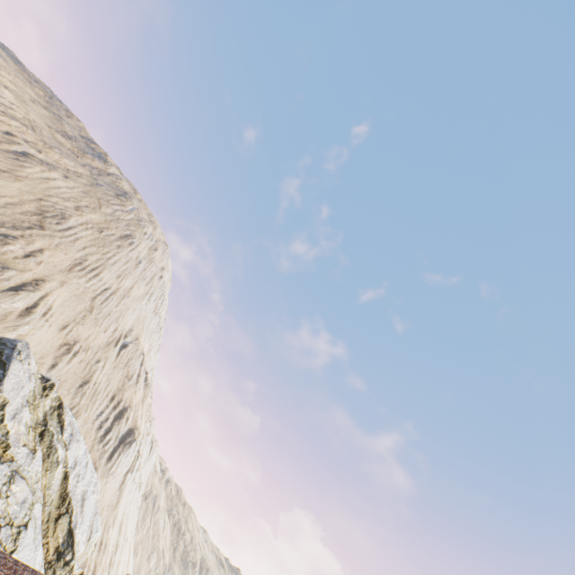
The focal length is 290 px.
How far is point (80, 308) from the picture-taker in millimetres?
39875

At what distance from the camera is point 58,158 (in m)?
46.6

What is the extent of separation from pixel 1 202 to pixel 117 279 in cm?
2073

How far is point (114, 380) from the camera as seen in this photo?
43.7 metres

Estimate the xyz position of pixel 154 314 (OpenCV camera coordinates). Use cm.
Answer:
(-3243, 666, 6988)

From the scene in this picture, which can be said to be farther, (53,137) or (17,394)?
(53,137)

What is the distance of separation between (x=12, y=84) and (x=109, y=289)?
35.0 m

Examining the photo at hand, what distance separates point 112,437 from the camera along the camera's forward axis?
3781 centimetres

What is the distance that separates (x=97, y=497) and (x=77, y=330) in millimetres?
27750

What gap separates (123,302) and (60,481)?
139ft

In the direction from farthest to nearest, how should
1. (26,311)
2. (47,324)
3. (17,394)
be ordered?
(47,324) > (26,311) > (17,394)

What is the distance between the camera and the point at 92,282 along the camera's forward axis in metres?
43.5

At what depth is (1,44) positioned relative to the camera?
6103cm

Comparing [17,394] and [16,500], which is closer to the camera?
[16,500]

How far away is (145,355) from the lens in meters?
62.9

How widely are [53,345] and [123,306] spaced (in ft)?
64.2

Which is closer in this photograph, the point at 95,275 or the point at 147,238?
the point at 95,275

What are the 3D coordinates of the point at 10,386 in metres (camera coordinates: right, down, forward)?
(-12.70, 4.55, 13.17)

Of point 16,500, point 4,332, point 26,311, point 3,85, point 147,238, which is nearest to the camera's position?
point 16,500

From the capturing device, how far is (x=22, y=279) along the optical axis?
3048 cm

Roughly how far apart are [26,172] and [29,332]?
71.4ft

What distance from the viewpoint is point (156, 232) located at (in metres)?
77.9

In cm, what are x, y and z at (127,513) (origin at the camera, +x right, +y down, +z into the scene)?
(-2179, 3070, 3906)
